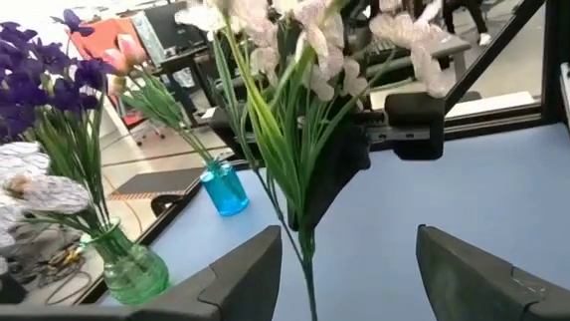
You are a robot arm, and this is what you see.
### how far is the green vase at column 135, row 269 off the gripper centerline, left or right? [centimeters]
Centering the tool tip on the green vase at column 135, row 269 calls for a sideways translation of 25.8 cm left.

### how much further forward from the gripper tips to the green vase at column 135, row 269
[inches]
The green vase at column 135, row 269 lies ahead of the gripper tips, along the gripper axis, by 10.4 in.

